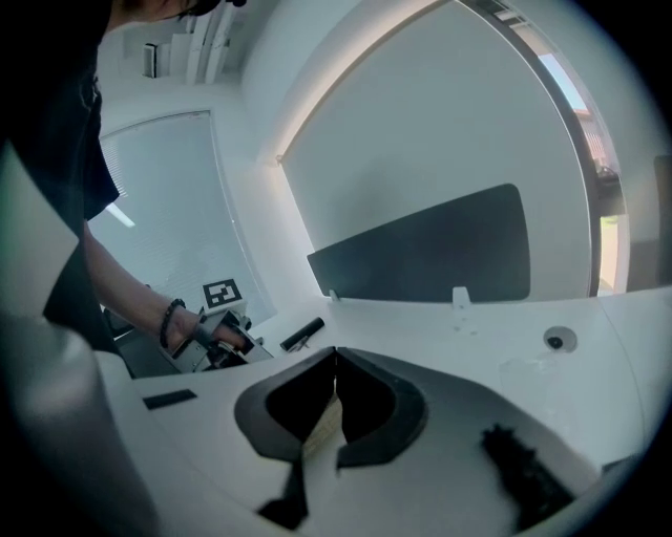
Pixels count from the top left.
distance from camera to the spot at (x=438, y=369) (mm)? About 220 millimetres
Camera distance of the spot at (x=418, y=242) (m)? About 0.364 metres
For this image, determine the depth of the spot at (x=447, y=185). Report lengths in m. About 0.386 metres
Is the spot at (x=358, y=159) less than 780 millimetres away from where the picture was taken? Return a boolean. True
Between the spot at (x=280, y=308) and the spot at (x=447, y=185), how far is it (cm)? About 102.3 centimetres
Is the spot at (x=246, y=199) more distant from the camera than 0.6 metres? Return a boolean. True
